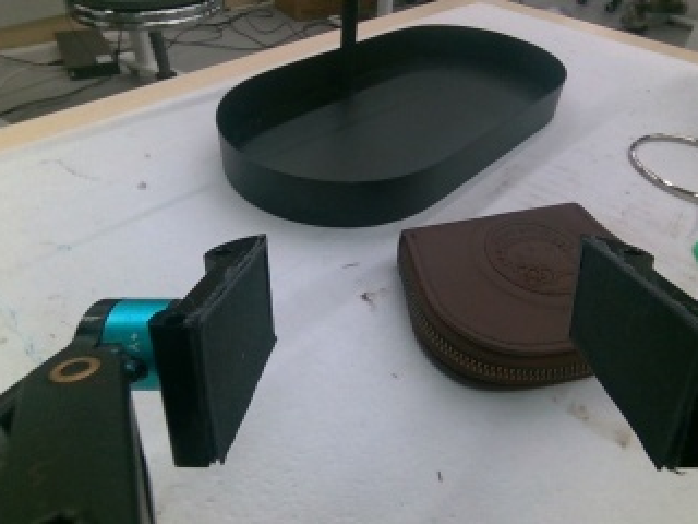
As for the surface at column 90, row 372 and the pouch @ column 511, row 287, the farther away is the pouch @ column 511, row 287.
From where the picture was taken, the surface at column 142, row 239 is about 248 millimeters away.
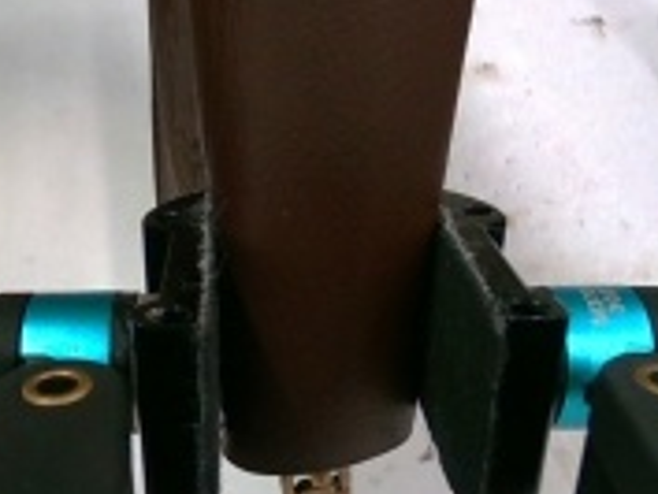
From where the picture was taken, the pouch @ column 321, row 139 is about 91 millimeters away.
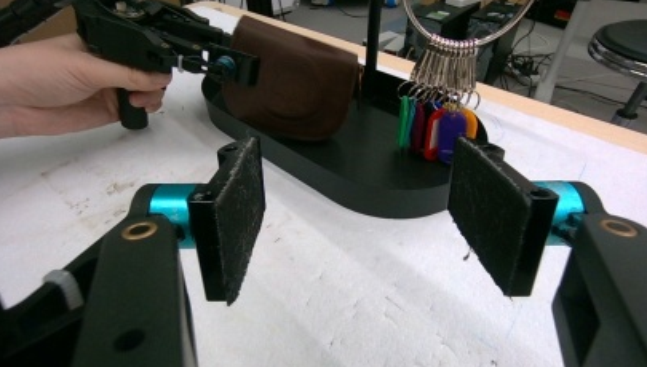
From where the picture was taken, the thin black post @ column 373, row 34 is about 325 millimeters away.
